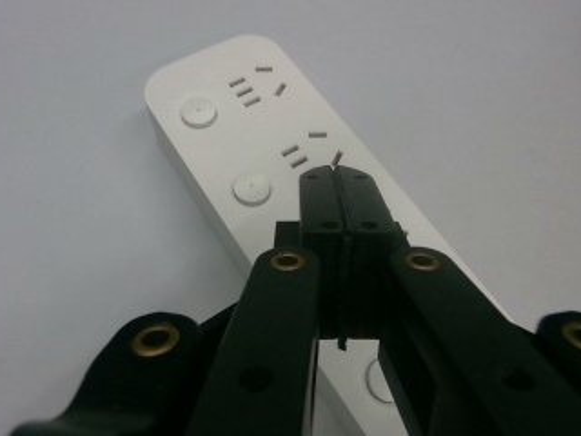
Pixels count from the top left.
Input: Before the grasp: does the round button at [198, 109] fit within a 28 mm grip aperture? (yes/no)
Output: yes
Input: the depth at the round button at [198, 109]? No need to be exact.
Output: about 167 mm
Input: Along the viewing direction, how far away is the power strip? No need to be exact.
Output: about 168 mm
